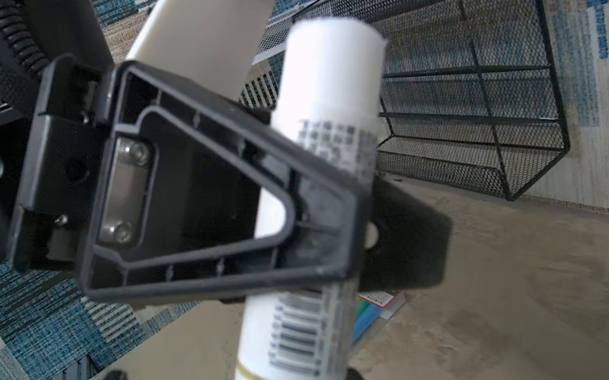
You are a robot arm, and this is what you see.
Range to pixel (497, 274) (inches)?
21.4 inches.
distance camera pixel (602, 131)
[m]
0.566 meters.
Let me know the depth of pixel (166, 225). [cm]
10.3 centimeters.
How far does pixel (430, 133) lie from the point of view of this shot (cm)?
75.7 centimeters.
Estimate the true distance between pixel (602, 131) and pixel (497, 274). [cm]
21.9 centimeters.
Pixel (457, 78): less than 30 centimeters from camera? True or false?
False.
